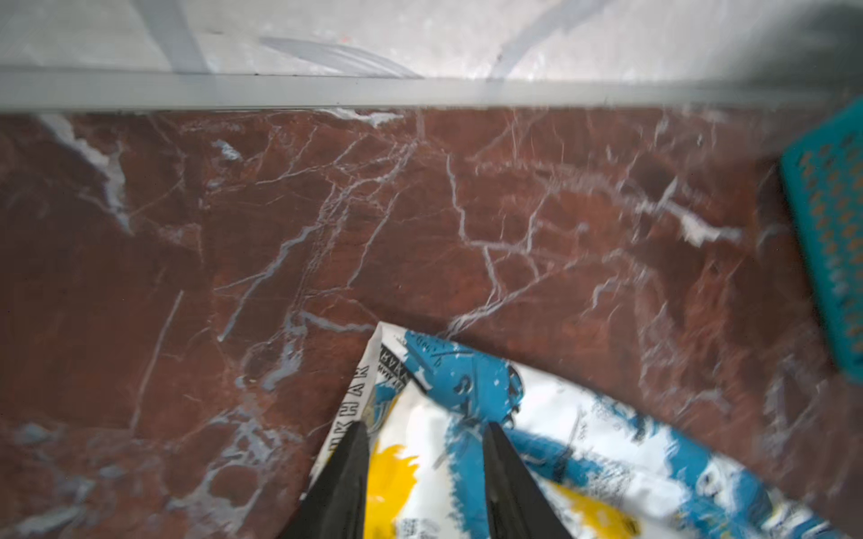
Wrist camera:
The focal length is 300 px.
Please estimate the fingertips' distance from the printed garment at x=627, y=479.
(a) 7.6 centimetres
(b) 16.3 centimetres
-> b
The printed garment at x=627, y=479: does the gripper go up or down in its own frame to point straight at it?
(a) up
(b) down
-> b
